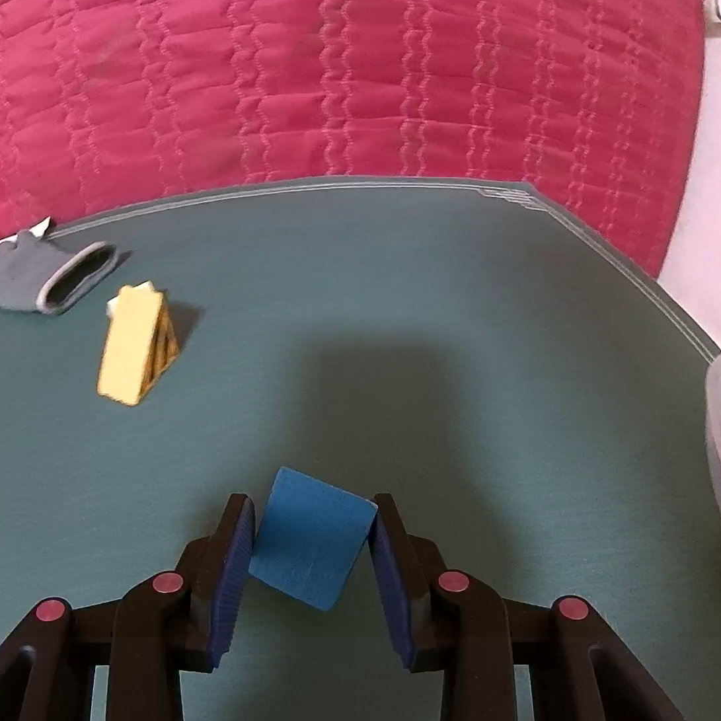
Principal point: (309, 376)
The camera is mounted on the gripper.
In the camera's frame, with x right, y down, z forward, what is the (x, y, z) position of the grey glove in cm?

(-24.5, -10.5, 27.5)

